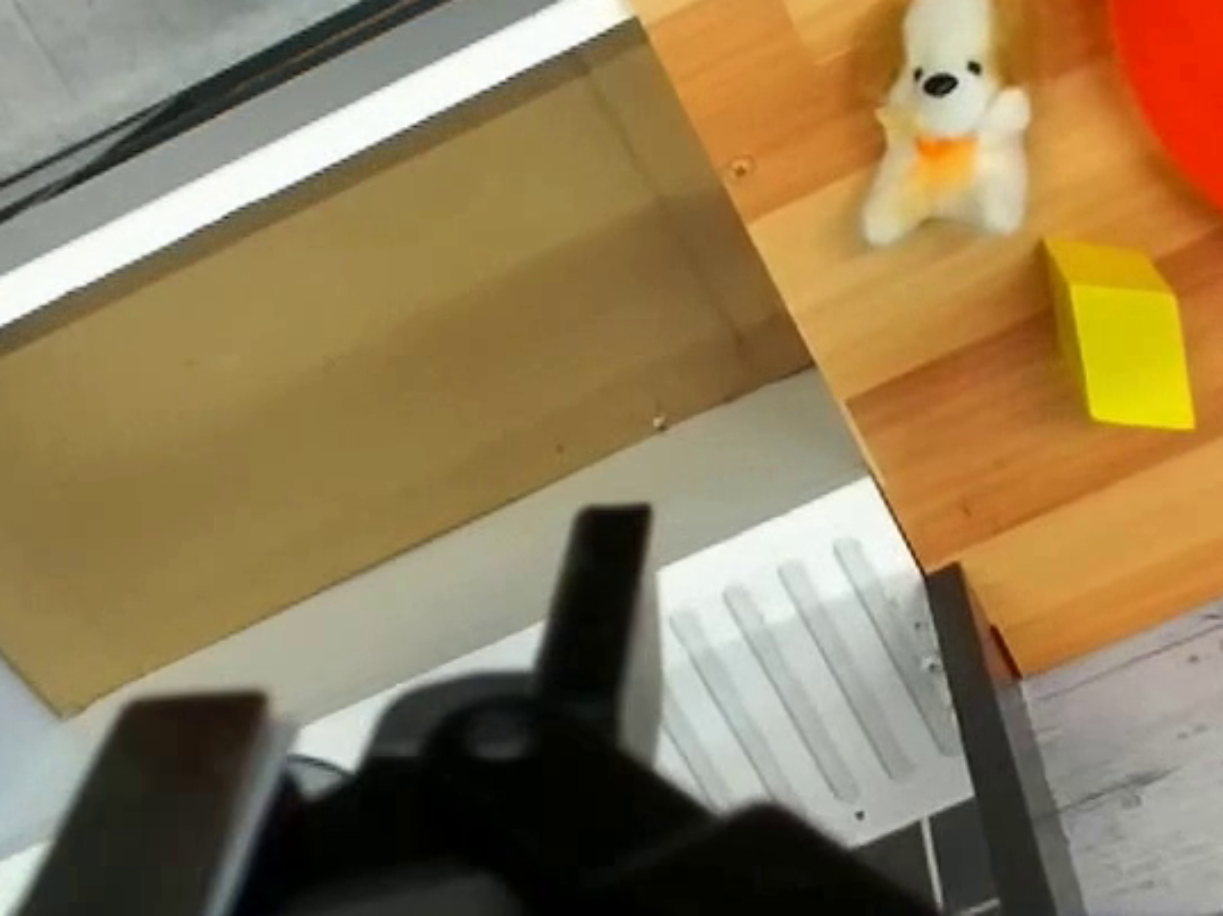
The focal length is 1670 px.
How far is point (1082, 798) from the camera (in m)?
0.418
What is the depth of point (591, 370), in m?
0.588
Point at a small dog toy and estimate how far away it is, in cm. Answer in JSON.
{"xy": [953, 121], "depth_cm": 41.5}
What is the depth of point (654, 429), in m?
0.600
